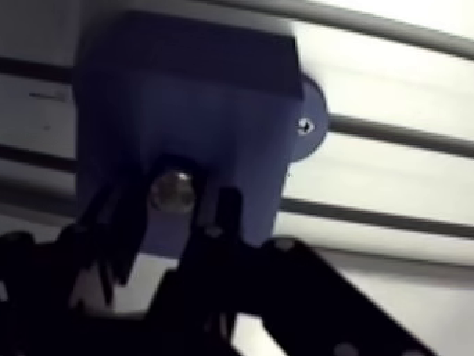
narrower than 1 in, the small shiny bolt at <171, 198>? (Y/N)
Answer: Y.
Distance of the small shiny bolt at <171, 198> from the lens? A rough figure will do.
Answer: 7 in.
